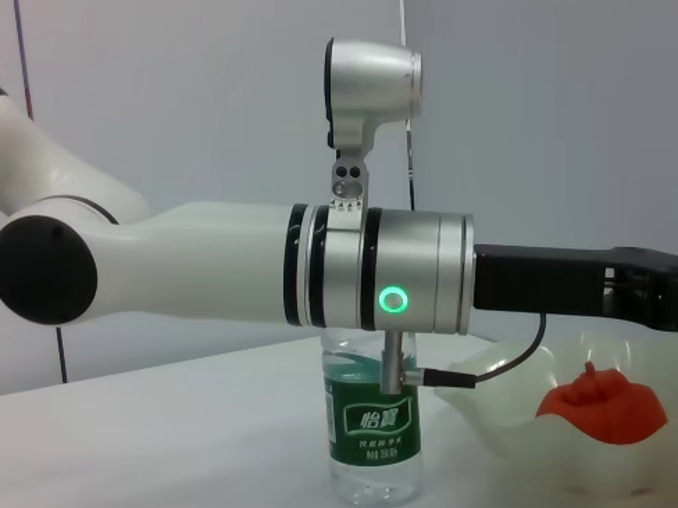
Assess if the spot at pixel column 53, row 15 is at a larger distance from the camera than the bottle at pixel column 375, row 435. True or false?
true

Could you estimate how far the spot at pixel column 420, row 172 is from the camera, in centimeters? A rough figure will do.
97 centimeters

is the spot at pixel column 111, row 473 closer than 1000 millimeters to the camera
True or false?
true

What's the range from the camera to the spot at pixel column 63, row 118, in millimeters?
840 millimeters

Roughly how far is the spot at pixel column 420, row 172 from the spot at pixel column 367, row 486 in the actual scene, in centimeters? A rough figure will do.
52 centimeters

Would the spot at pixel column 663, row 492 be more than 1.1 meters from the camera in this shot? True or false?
false

